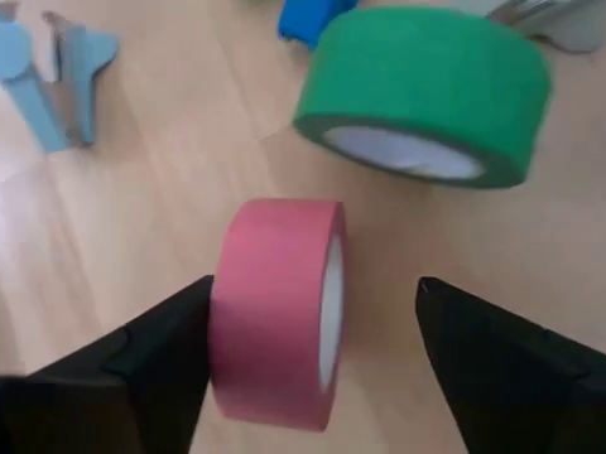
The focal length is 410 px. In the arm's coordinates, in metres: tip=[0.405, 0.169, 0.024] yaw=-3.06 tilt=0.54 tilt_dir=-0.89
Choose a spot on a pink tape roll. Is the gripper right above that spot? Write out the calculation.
Pink tape roll: pixel (277, 309)
Going straight down, the gripper lands at: (325, 296)
Gap right in the picture ~ -0.004 m
Gap up in the picture ~ -0.001 m
Picture right, in the arm's axes = (cos(yaw), sin(yaw)) = (cos(-3.06), sin(-3.06)) = (-0.997, -0.082)
Picture up, in the arm's axes = (-sin(yaw), cos(yaw)) = (0.082, -0.997)
Move = gap right * picture right + gap up * picture up = -0.004 * (-0.997, -0.082) + (-0.001) * (0.082, -0.997) = (0.004, 0.001) m
Goal = tip + move = (0.405, 0.169) + (0.004, 0.001) = (0.409, 0.170) m
Distance to move = sqrt(0.004**2 + 0.001**2) = 0.004 m
Lined up (within 0.02 m)? 0.004 < 0.02, so yes
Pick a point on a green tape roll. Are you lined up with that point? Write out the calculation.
Green tape roll: pixel (427, 93)
Going straight down, the gripper lands at: (325, 296)
Gap right in the picture ~ 0.027 m
Gap up in the picture ~ 0.043 m
Picture right, in the arm's axes = (cos(yaw), sin(yaw)) = (cos(-3.06), sin(-3.06)) = (-0.997, -0.082)
Picture up, in the arm's axes = (-sin(yaw), cos(yaw)) = (0.082, -0.997)
Move = gap right * picture right + gap up * picture up = 0.027 * (-0.997, -0.082) + 0.043 * (0.082, -0.997) = (-0.023, -0.045) m
Goal = tip + move = (0.405, 0.169) + (-0.023, -0.045) = (0.382, 0.124) m
Distance to move = sqrt((-0.023)**2 + (-0.045)**2) = 0.051 m
Lined up (within 0.02 m)? 0.051 >= 0.02, so no
